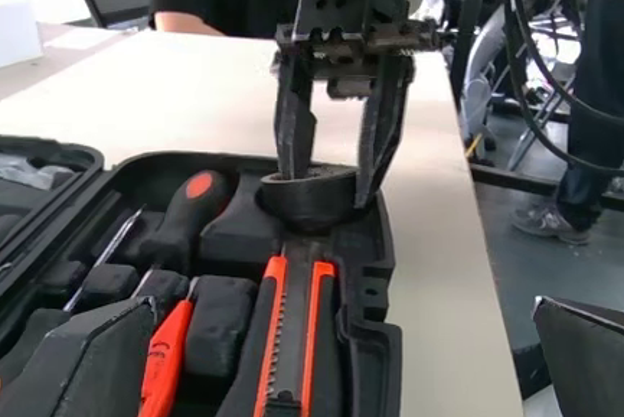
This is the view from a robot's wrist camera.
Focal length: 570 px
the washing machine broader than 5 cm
I can't see the washing machine here.
Edge to edge, how wide is the black tape roll?
about 2.6 cm
